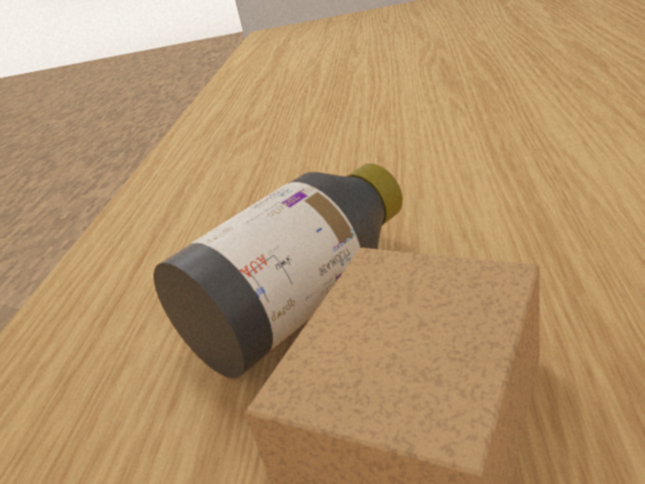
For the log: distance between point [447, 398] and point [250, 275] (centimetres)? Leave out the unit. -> 9.1
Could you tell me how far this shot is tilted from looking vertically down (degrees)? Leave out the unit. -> 59
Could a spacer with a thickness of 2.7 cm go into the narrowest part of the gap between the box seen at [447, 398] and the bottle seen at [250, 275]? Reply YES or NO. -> NO.
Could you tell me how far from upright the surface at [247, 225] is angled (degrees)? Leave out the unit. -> 83
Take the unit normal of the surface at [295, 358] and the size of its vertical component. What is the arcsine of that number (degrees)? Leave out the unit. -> 90
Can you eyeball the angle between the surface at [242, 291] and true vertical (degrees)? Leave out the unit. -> 35
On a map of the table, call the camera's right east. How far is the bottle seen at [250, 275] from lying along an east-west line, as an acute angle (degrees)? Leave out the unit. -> 47
